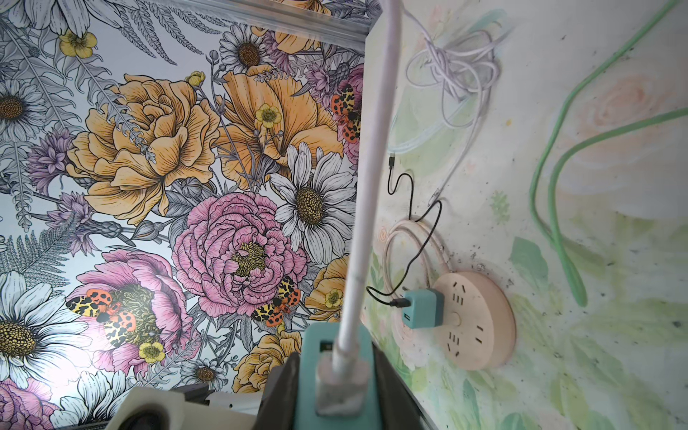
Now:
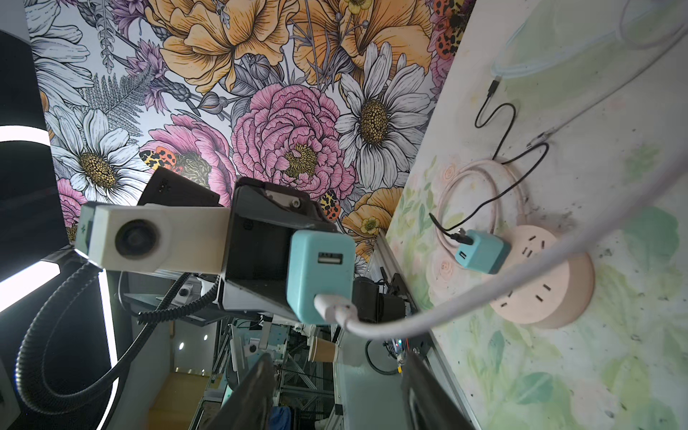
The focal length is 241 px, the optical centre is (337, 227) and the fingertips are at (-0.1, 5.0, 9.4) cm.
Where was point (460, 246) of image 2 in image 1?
[402, 309]
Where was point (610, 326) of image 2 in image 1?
[537, 349]
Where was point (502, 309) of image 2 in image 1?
[457, 358]
